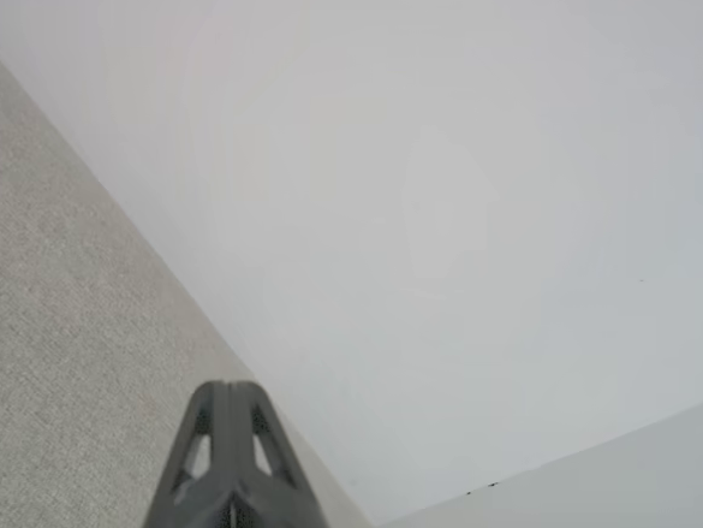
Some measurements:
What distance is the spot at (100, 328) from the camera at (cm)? 27.6 centimeters
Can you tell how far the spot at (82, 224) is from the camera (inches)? 12.3 inches
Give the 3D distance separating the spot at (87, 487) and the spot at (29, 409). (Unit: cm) 3.9 centimeters
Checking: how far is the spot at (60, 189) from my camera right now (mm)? 311 millimeters
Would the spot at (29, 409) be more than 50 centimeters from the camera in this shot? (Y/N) N
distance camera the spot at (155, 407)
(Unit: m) 0.283 meters
